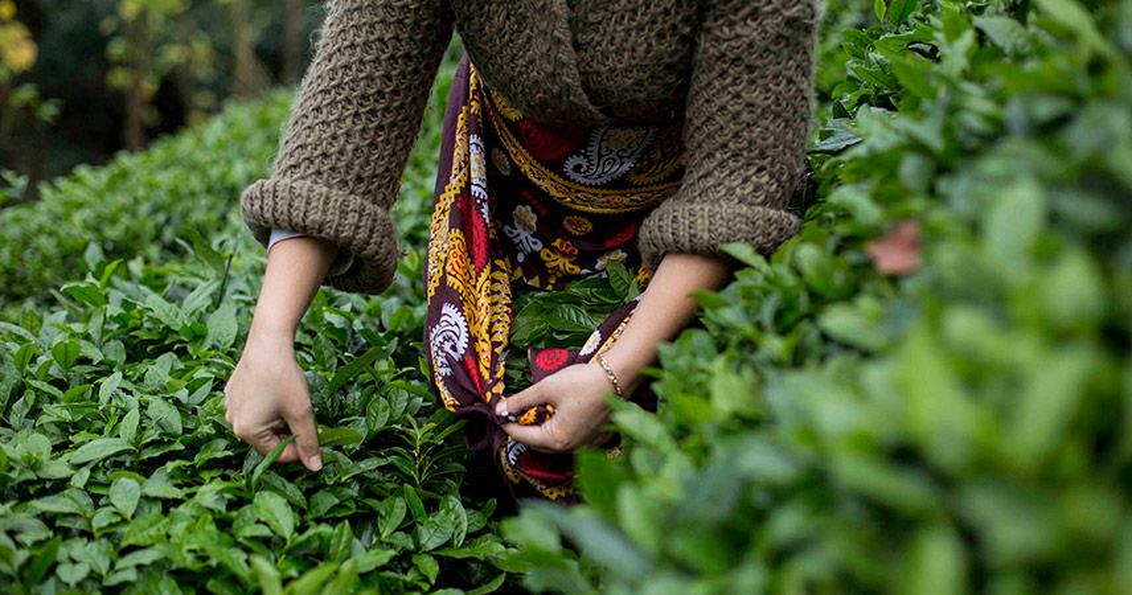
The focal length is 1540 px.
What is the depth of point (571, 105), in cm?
155.2
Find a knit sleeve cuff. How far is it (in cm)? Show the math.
Position in the image: (712, 228)
Edge pixels: (640, 233), (798, 221)
Size in the image = sqrt((798 - 640)^2 + (233 - 221)^2) = 158 px
Physical size: about 15.0 cm
Depth = focal length * physical size / size in the image = 1540 * 15.0 / 158 = 146.2 cm
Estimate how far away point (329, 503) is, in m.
1.504
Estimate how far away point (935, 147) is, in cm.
116.9
